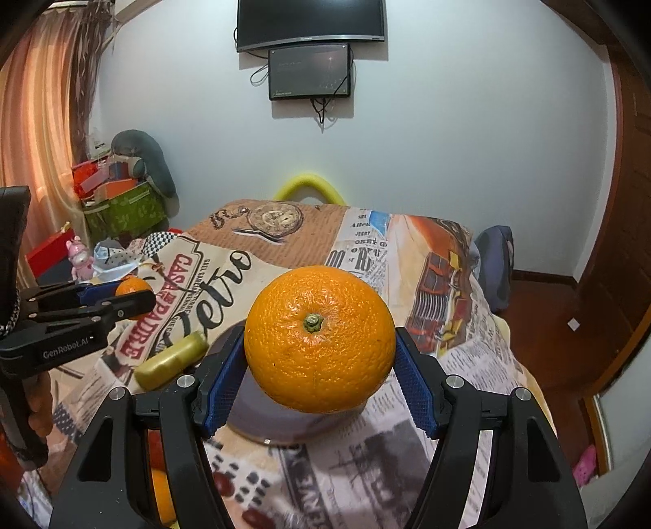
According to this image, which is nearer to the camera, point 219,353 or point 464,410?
point 464,410

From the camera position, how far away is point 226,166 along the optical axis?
1.29 metres

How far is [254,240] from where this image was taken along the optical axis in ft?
1.66

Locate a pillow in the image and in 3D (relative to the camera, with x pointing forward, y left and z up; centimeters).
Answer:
[154, 157], at (117.9, 98.7, 67.7)

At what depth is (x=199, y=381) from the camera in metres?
0.07

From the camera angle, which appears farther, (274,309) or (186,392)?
(274,309)

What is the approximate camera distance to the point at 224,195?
139.1 centimetres

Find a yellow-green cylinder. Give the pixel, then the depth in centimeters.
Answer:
(171, 360), 25.8 centimeters

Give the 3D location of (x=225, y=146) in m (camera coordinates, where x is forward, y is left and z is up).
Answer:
(1.224, 0.517, 0.691)

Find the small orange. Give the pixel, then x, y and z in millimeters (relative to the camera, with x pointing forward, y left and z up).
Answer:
(131,286), at (165, 153, -14)

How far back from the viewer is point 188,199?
143.2 centimetres

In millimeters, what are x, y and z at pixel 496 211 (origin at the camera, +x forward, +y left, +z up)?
(1152, -1022, 333)

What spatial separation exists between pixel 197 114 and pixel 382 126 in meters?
1.03

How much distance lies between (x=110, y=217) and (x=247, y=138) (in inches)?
35.88

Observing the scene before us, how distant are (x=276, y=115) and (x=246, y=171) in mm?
356

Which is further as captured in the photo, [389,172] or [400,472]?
[389,172]

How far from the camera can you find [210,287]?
40.2 centimetres

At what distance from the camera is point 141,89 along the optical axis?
1021 mm

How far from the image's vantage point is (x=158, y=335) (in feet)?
1.03

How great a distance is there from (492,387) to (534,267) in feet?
5.47
